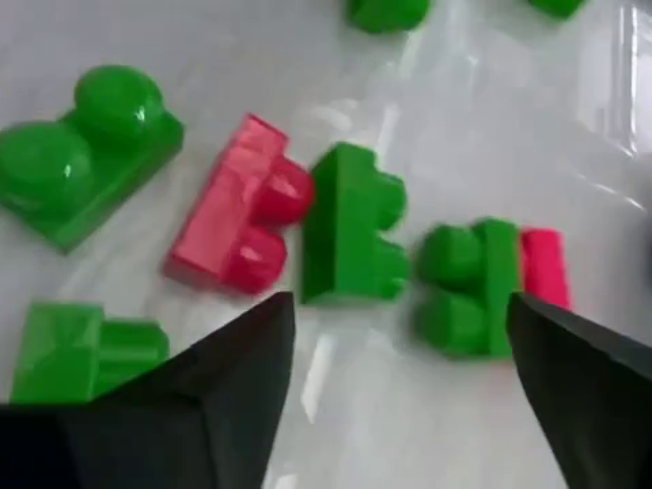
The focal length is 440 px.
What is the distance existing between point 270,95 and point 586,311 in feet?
0.68

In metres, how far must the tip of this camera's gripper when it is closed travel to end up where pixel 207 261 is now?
0.07

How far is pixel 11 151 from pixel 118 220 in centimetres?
4.6

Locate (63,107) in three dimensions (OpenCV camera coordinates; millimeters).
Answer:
(-104, -55, 182)

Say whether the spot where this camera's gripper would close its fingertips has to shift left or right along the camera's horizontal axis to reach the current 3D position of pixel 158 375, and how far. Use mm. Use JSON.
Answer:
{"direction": "left", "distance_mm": 43}

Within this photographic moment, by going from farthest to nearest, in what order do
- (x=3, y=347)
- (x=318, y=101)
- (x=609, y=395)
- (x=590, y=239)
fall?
(x=590, y=239) > (x=318, y=101) > (x=3, y=347) > (x=609, y=395)

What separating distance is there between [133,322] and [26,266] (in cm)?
4.7

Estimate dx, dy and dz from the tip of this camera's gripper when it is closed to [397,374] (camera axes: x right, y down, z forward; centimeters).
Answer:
(1.4, 3.9, 8.6)

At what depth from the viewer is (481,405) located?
0.664ft

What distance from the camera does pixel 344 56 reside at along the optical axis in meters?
0.24

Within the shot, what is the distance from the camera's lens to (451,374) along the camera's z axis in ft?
0.66

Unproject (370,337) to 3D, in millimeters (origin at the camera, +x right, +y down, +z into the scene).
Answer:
(20, 41, 195)

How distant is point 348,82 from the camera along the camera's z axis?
0.23 metres

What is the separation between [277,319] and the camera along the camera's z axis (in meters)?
0.09

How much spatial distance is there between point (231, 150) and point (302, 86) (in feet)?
0.25

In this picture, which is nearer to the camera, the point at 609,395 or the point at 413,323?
the point at 609,395

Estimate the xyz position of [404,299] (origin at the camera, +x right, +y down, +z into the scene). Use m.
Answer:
(0.037, 0.026, 0.206)

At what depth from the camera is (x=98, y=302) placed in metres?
0.17

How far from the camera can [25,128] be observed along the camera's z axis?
140 mm

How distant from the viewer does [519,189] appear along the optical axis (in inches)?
9.93

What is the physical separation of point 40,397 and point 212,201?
0.08 meters

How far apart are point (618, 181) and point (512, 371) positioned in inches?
6.53

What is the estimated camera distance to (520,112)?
0.27 meters

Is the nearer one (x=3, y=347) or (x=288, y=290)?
(x=3, y=347)

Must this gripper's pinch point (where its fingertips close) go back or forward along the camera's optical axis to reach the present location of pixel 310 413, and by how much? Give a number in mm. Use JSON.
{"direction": "forward", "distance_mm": 69}

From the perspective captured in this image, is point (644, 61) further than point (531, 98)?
Yes

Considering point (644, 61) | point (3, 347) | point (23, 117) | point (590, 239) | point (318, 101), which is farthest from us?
point (644, 61)
